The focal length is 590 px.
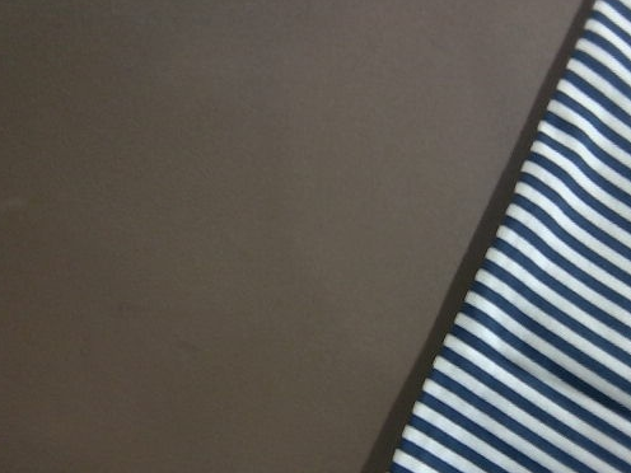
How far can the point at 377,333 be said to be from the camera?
0.517 ft

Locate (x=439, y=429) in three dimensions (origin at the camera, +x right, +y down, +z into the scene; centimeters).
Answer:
(3.3, 5.1, 15.3)

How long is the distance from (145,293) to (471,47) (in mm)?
112

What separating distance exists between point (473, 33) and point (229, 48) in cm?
6.8

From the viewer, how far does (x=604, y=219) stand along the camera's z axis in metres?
0.159

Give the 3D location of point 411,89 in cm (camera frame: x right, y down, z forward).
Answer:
(2.7, -4.1, 16.4)

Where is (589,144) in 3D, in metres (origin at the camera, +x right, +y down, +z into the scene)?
(0.075, -0.025, 0.161)

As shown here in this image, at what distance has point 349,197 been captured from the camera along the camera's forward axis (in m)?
0.162

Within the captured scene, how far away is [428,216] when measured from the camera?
16.0cm

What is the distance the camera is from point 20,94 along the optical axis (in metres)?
0.171

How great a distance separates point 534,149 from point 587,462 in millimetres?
84

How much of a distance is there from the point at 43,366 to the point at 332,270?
0.082 metres

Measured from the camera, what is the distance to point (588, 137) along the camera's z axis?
0.161 metres

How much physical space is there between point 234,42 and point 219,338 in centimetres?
8.3

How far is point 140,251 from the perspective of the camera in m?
0.164

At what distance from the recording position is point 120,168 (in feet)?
0.548

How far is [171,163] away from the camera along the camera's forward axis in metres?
0.166

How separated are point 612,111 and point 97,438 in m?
0.166
